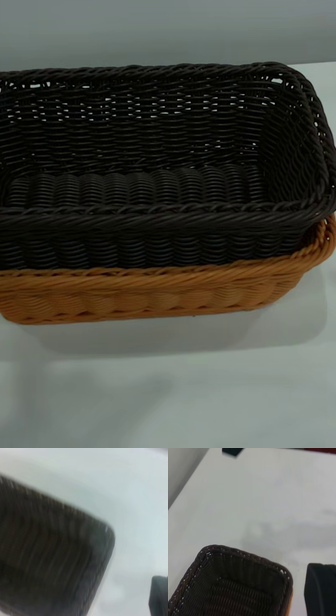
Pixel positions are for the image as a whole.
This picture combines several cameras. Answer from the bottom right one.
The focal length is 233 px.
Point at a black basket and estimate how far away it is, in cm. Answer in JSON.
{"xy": [236, 586], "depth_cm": 57.4}
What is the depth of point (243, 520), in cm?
72.1
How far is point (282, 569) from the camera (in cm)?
47.0
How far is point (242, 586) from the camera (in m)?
0.57
